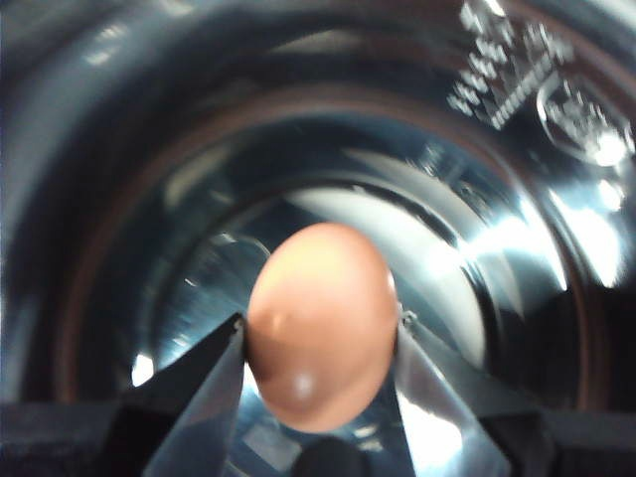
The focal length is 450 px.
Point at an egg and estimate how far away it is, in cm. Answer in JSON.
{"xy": [321, 330], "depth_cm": 10.9}
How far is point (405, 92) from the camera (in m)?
0.155
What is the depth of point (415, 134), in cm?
16.8
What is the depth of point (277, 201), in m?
0.209
